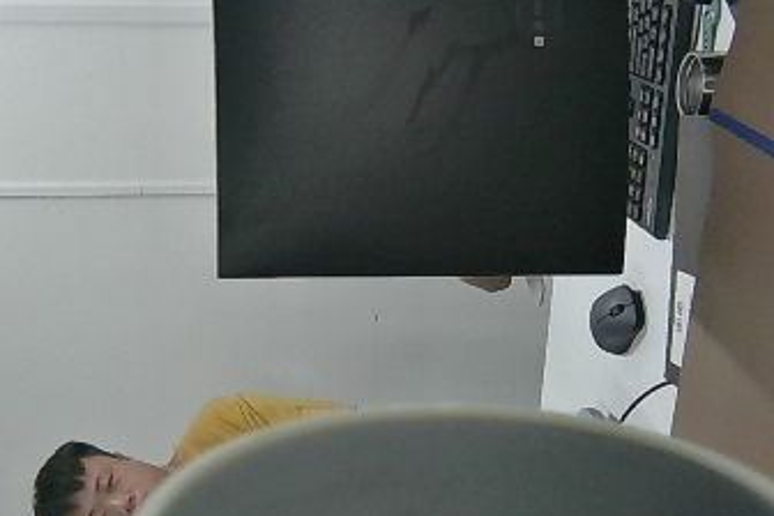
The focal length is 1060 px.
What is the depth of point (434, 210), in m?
0.80
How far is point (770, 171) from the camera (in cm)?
65.7
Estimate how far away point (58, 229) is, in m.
2.68
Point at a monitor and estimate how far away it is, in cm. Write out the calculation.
Position in the image: (418, 26)
Edges: (215, 25), (625, 25)
Apparent size = 625 − 215 = 410 px
True size ≈ 31.2 cm
Depth = focal length × true size ÷ apparent size = 1060 × 31.2 ÷ 410 = 80.7 cm
